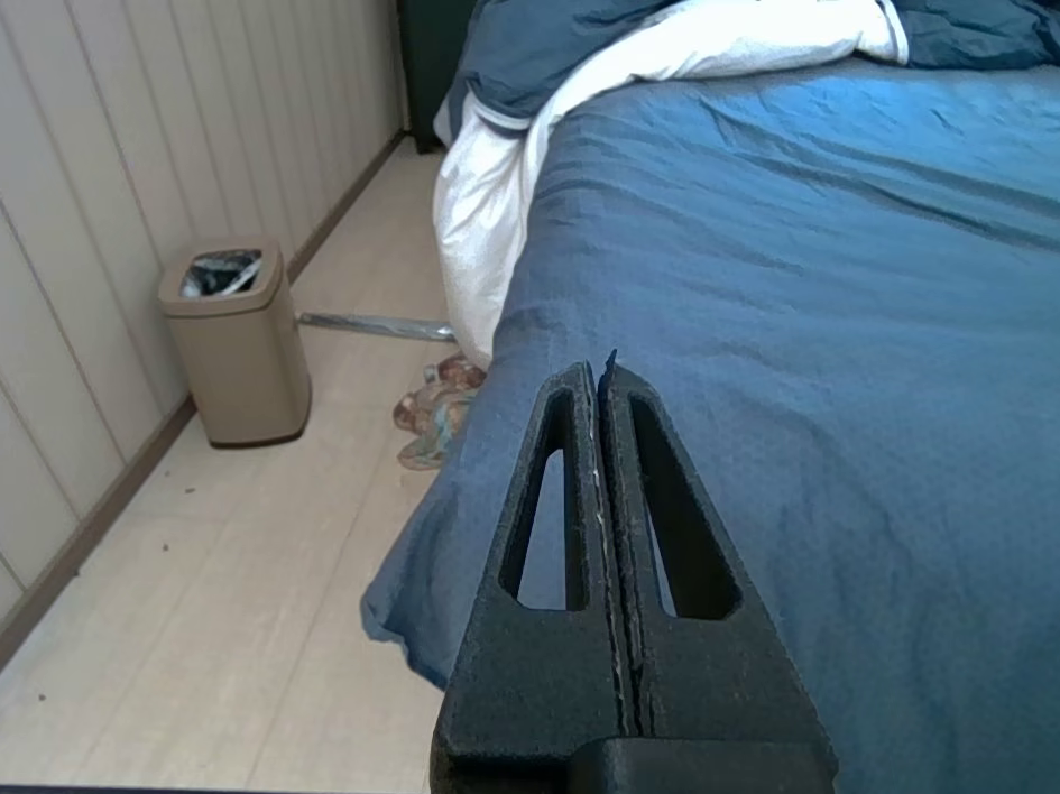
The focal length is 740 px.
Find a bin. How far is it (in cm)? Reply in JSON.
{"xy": [232, 329], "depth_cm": 95.3}
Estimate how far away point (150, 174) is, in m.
0.992
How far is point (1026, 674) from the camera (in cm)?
35.9
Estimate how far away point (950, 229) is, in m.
0.552
